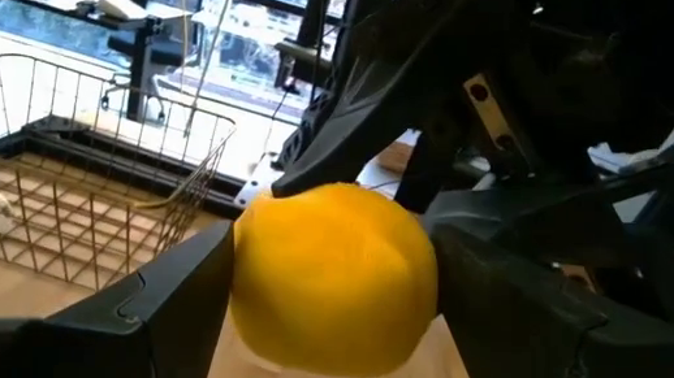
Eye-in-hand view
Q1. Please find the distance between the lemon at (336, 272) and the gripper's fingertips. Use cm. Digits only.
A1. 2

